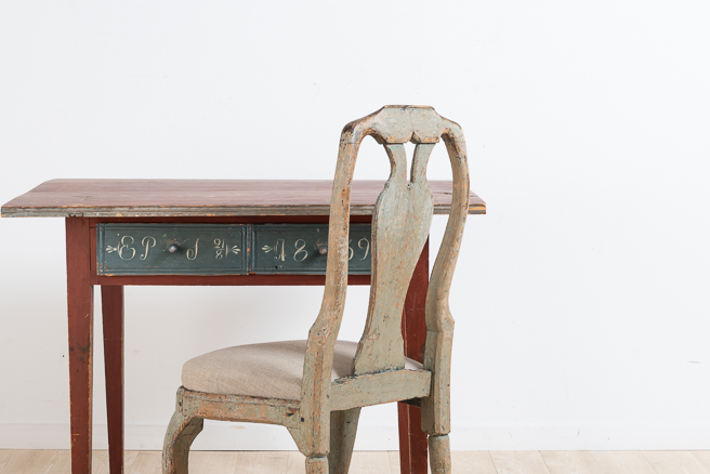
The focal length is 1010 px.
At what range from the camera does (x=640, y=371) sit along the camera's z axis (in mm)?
3294

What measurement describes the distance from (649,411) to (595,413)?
17 centimetres

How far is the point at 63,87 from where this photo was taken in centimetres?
309

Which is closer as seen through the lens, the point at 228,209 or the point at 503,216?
the point at 228,209

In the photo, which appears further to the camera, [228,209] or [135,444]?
[135,444]

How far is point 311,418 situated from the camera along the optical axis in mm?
1964

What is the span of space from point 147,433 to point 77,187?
103 cm

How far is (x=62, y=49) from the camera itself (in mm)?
3083

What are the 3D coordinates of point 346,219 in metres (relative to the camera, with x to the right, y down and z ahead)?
(-0.02, -0.03, 1.94)

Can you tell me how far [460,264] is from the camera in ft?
10.5

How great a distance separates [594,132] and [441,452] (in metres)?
1.41

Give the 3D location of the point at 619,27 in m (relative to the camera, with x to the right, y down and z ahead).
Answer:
(0.81, -0.64, 3.17)

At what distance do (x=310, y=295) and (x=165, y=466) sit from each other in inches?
42.5

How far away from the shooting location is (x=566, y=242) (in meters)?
3.23

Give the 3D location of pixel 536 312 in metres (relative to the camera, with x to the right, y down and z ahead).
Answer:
(0.57, 0.24, 3.25)

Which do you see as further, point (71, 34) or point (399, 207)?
point (71, 34)

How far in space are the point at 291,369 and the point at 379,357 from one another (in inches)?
7.1

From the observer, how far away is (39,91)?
309 centimetres

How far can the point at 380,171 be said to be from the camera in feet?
10.5

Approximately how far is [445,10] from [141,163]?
1.05 m

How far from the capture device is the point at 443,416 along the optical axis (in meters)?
2.16

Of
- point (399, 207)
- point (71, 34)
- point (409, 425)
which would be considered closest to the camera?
point (399, 207)

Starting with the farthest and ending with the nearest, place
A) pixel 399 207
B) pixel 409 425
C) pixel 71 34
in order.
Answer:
pixel 71 34
pixel 409 425
pixel 399 207
